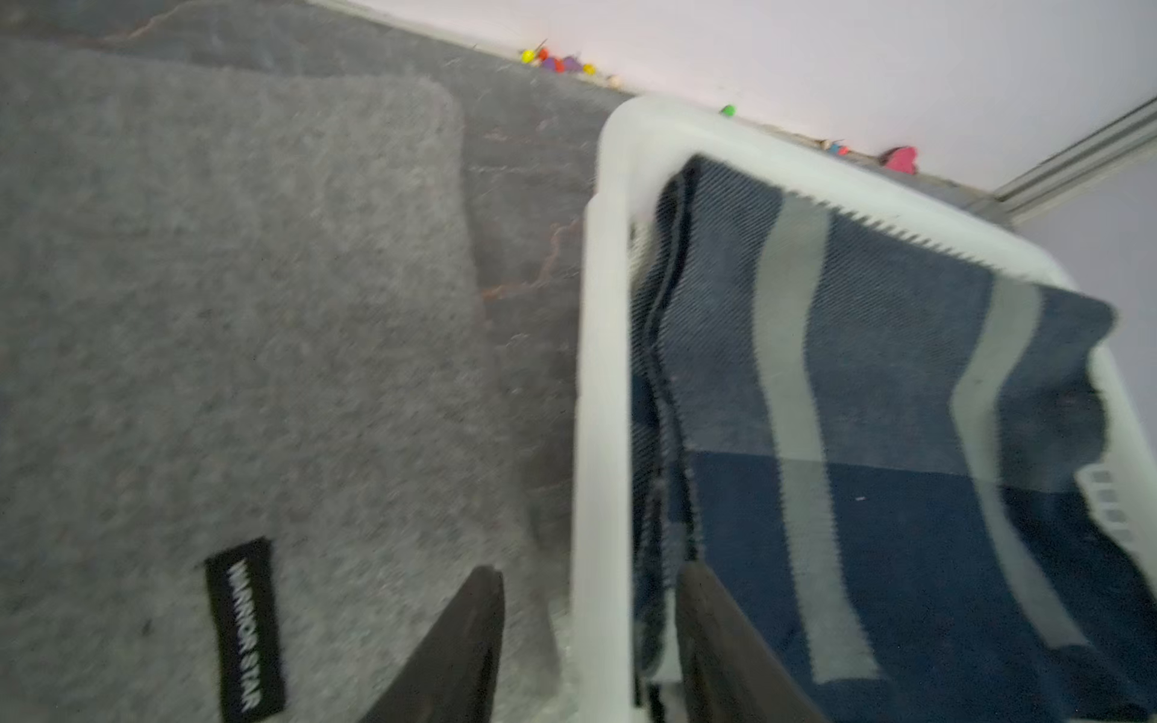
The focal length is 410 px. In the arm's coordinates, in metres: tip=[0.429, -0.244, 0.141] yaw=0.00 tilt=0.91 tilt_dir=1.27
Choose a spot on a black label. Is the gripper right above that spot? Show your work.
Black label: pixel (243, 626)
Where the gripper would land: (516, 564)
Offset right in the picture ≈ -0.086 m
Offset up in the picture ≈ -0.016 m
Picture right, in the arm's axes = (cos(yaw), sin(yaw)) = (cos(0.00), sin(0.00)) = (1.000, 0.000)
Picture up, in the arm's axes = (-sin(yaw), cos(yaw)) = (0.000, 1.000)
Move = offset right · picture right + offset up · picture up = -0.086 · (1.000, 0.000) + (-0.016) · (0.000, 1.000) = (-0.086, -0.016) m
New position = tip + move = (0.429, -0.244) + (-0.086, -0.016) = (0.343, -0.260) m
Length of the move = √((-0.086)² + (-0.016)²) = 0.087 m
Lined up (within 0.02 m)? 0.087 ≥ 0.02, so no
